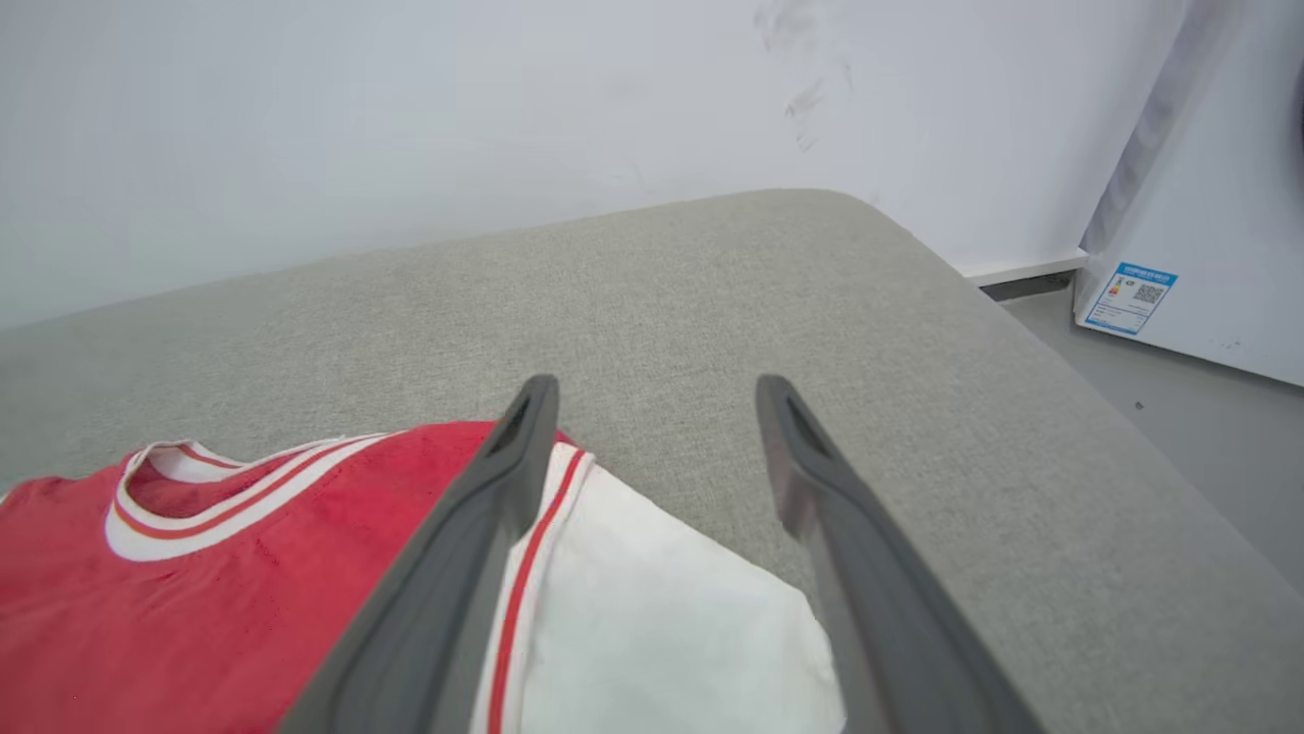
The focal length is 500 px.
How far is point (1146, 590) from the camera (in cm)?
17.8
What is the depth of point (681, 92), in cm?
55.7
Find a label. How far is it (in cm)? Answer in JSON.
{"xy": [1138, 286], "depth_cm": 69.1}
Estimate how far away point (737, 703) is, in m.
0.160
